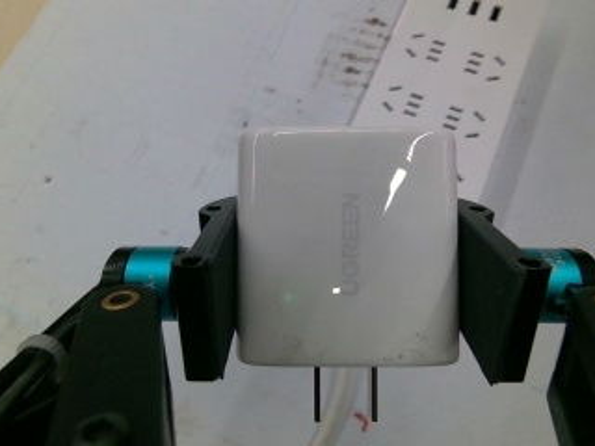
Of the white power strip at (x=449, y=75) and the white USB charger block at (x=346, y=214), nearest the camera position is the white USB charger block.
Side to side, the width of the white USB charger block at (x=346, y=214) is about 5.0 centimetres.
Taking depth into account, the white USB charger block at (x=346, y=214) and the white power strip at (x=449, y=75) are 20.3 centimetres apart.
